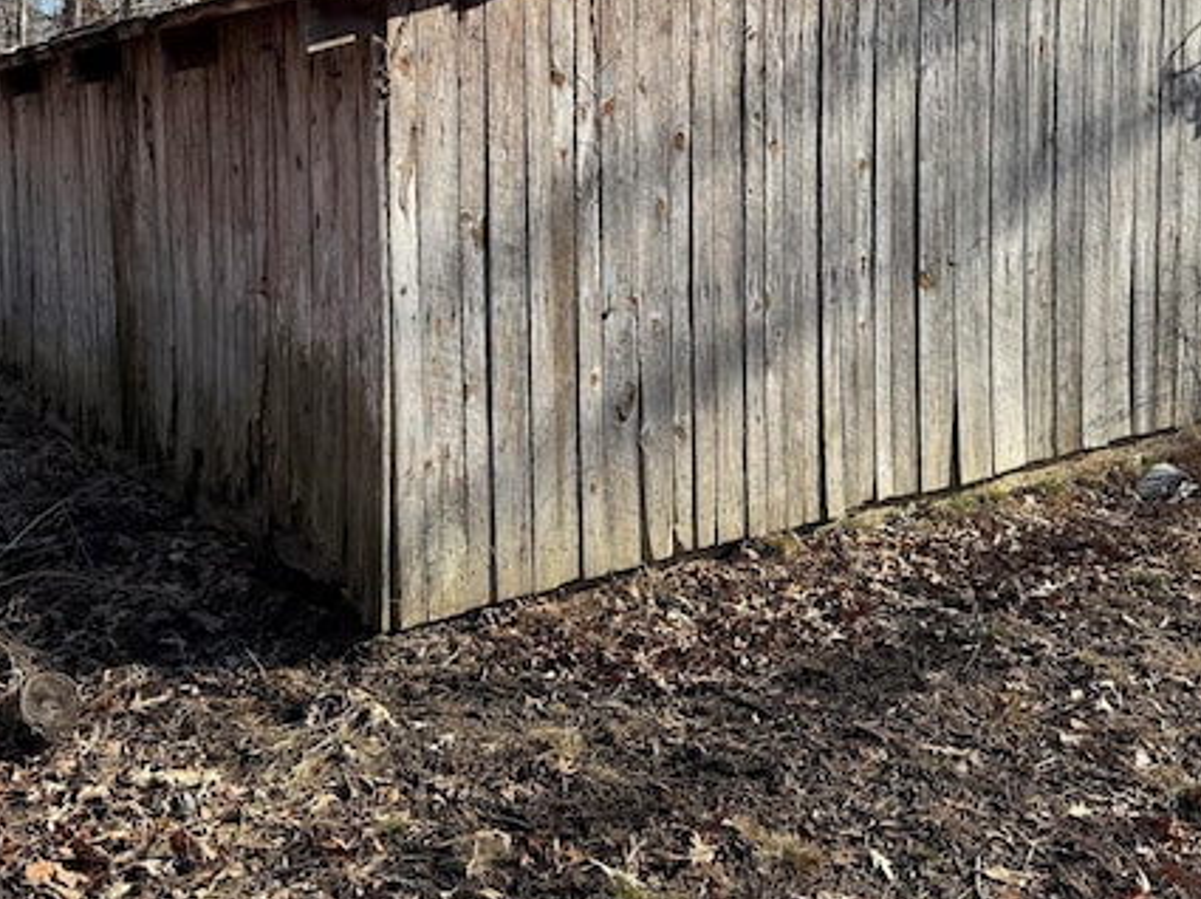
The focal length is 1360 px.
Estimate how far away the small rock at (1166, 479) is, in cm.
658.0
